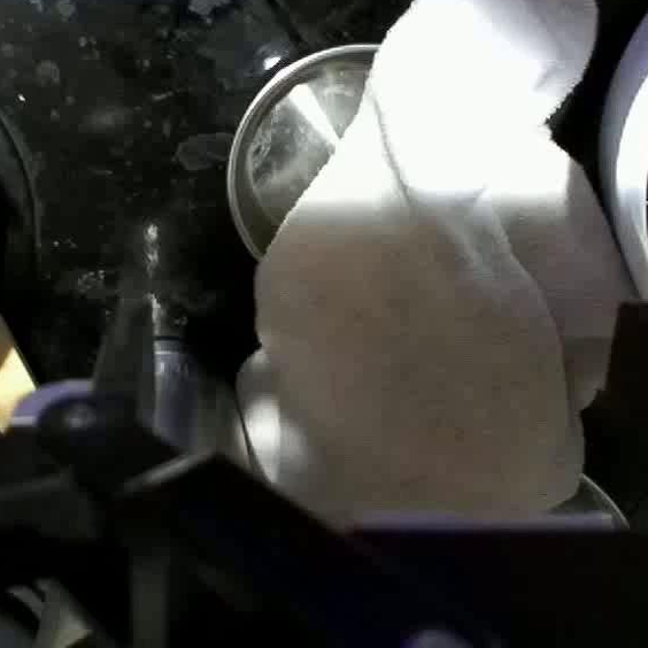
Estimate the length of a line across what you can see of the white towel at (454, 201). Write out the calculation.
Real span ≈ 11.9 cm
Endpoints: (311, 181), (607, 223)
Apparent span = √((607 - 311)² + (223 - 181)²) = 299 px
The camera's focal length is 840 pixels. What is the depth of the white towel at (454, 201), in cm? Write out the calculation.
Depth = focal length · real span / apparent span = 840 · 11.9 / 299 = 33.4 cm
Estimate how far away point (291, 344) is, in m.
0.359
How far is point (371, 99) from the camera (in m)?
0.345
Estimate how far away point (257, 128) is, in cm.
38.3
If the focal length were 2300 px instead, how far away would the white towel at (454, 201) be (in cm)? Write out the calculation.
Depth = focal length · real span / apparent span = 2300 · 11.9 / 299 = 91.5 cm
